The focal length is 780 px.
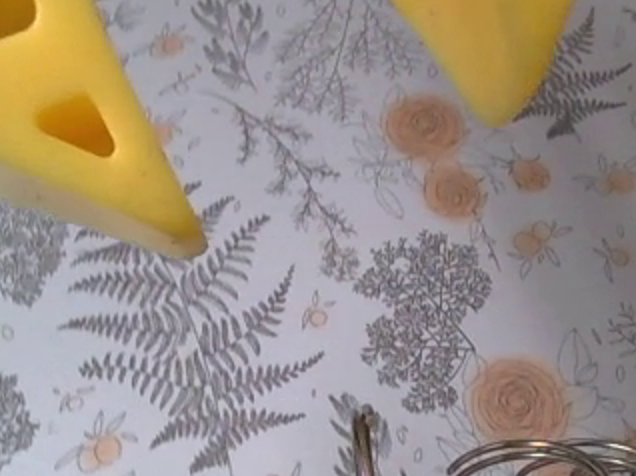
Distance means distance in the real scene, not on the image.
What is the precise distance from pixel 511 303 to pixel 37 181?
293 mm

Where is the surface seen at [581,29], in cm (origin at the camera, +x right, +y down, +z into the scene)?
(14.4, -11.5, 42.4)

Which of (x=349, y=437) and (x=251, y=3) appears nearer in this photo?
(x=349, y=437)

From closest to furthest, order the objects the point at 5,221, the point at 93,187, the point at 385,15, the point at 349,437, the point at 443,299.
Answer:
the point at 93,187
the point at 349,437
the point at 443,299
the point at 5,221
the point at 385,15

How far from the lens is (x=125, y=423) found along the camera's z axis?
0.314 meters

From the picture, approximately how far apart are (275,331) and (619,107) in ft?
0.697

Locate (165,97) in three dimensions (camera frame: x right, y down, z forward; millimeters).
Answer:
(-76, -70, 401)

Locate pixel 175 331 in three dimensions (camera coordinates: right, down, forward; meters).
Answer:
(-0.060, 0.040, 0.335)

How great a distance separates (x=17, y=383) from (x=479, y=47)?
289mm

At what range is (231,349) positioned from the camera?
1.083 feet

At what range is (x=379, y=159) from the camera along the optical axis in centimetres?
38.0

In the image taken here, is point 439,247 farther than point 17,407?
Yes

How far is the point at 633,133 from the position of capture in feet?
1.270

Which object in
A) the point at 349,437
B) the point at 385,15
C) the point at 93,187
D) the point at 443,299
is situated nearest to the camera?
the point at 93,187

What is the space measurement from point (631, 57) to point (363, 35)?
145mm

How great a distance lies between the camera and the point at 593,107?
15.58 inches

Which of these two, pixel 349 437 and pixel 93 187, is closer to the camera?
pixel 93 187

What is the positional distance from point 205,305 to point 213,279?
0.042ft

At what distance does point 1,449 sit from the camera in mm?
310

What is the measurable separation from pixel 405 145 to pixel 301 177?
0.054 metres

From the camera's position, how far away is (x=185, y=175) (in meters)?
0.376

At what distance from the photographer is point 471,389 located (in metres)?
0.319

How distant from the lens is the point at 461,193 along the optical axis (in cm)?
36.9
